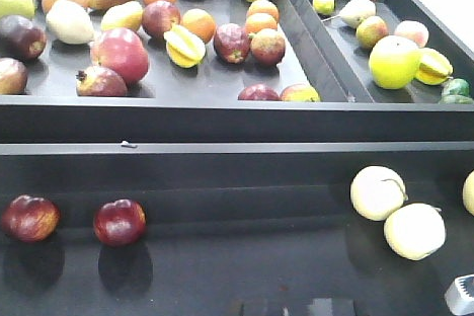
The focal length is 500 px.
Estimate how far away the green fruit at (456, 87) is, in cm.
103.8
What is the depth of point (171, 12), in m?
1.06
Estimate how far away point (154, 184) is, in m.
0.75
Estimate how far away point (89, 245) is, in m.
0.66
